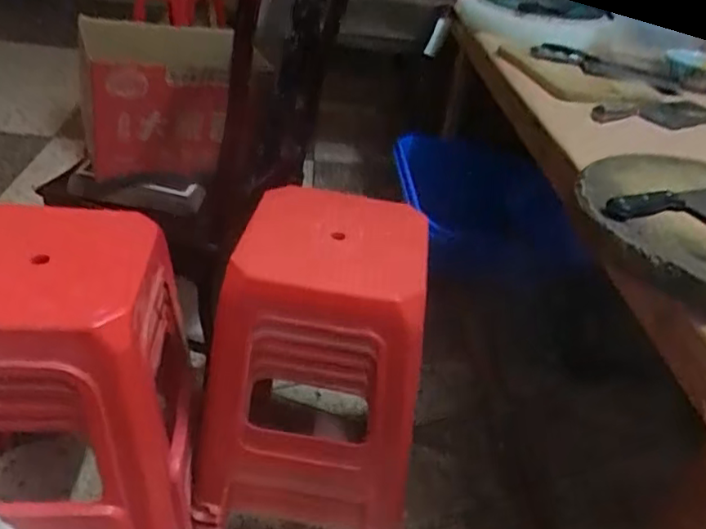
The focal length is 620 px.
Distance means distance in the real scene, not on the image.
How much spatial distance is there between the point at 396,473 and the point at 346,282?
1.024 ft

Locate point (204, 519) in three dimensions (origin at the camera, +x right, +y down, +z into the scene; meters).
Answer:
(-0.240, 0.414, 1.007)

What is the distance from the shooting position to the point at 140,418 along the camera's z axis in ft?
2.740

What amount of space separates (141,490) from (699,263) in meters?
0.762

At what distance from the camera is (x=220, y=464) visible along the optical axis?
956 millimetres

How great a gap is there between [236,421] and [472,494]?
0.579m

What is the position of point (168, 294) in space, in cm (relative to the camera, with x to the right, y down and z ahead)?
(-28.0, 4.5, 94.6)

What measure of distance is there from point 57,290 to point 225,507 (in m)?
0.429

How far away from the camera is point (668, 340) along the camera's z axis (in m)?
0.663

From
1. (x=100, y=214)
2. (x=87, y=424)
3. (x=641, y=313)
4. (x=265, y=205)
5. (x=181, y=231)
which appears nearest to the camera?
(x=641, y=313)

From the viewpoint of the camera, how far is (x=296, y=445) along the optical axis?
955mm

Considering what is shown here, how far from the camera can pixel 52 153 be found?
1.872 m

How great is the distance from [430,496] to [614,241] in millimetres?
748

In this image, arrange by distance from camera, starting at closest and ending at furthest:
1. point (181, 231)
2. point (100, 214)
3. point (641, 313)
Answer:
point (641, 313), point (100, 214), point (181, 231)

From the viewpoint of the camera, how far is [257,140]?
1.038m

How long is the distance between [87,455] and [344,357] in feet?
1.167

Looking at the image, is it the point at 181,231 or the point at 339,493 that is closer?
the point at 339,493

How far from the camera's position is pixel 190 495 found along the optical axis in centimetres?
94.9

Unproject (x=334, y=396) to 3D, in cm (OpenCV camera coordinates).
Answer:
(-4.2, 29.9, 140.2)

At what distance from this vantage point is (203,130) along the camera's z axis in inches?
39.80

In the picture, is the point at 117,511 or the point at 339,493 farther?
the point at 339,493

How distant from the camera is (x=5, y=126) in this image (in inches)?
77.56
